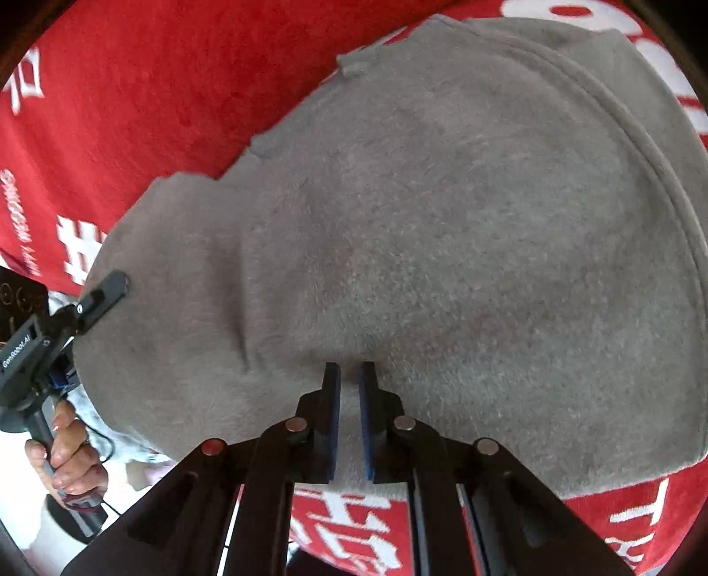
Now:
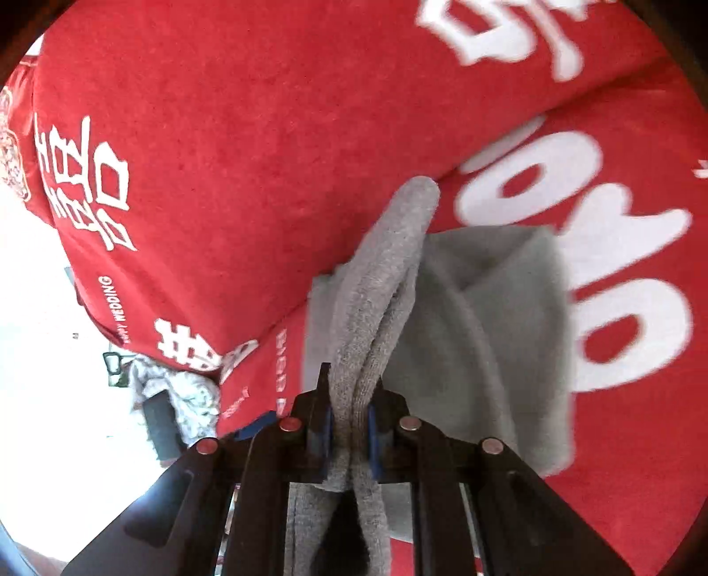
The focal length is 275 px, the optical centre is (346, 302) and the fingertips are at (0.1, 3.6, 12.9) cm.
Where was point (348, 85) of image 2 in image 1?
out of view
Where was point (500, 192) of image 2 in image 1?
[551, 10]
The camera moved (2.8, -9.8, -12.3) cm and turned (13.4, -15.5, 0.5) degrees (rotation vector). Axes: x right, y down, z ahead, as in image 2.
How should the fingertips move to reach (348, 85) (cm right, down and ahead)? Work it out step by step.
Same point in image 1: out of view, so can't triangulate
Depth by eye ~ 12.7 cm
Right of the camera ~ 0.1 cm
Down from the camera ~ -13.0 cm
From the fingertips = (right, down, depth) - fingertips = (0.1, -13.0, 12.7) - (0.1, 3.6, 12.9) = (0.0, -16.6, -0.2) cm
Would closing now pinch that exact spot? no
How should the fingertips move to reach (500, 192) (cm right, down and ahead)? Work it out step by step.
Same point in image 1: (551, 10)
Lens distortion: too large to triangulate
Depth by eye ~ 18.3 cm
Right of the camera ~ 12.4 cm
Down from the camera ~ -8.9 cm
From the fingertips = (right, down, depth) - fingertips = (12.4, -8.9, 18.3) - (0.1, 3.6, 12.9) = (12.3, -12.5, 5.4) cm
Would closing now pinch that exact spot? no
